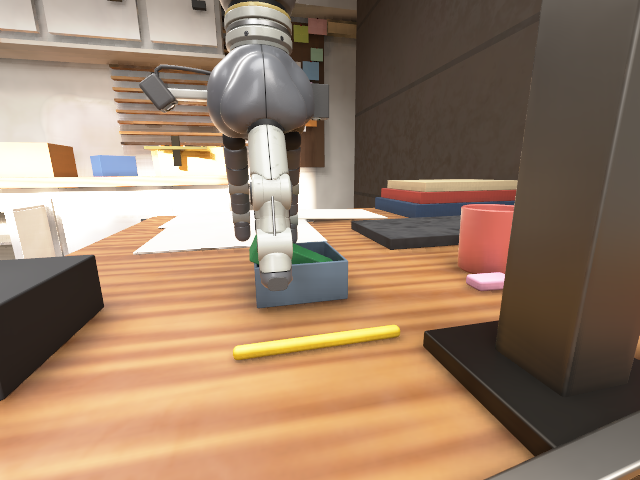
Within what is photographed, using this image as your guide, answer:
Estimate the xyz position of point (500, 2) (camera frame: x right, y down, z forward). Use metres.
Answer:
(0.650, -0.855, 1.066)

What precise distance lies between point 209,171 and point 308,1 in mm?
1776

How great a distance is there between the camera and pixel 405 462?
0.15 metres

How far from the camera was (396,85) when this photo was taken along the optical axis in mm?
1824

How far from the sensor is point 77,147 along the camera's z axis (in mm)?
2668

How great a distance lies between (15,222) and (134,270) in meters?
1.83

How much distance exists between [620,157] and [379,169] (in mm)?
2068

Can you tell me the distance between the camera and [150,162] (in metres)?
2.83

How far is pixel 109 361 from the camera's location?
228 millimetres

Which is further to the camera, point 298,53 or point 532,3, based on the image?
point 298,53

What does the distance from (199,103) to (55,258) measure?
2.88 metres

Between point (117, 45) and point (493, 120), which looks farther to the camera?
point (117, 45)

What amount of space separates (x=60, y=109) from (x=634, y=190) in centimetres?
360.9

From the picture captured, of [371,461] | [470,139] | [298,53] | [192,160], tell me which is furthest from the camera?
[298,53]

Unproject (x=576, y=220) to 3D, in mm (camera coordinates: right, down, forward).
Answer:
(134, -10, 154)

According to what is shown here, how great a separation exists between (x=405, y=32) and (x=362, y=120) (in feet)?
2.45

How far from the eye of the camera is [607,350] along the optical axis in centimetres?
16.7

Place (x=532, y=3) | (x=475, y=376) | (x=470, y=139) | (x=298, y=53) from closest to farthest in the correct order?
(x=475, y=376) → (x=532, y=3) → (x=470, y=139) → (x=298, y=53)

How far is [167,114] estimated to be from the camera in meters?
2.71

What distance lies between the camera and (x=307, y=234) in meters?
0.66

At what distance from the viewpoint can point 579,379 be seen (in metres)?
0.17

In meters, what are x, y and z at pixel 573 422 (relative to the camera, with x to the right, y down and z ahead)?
(0.129, 0.093, 0.150)

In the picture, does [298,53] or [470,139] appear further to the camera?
[298,53]
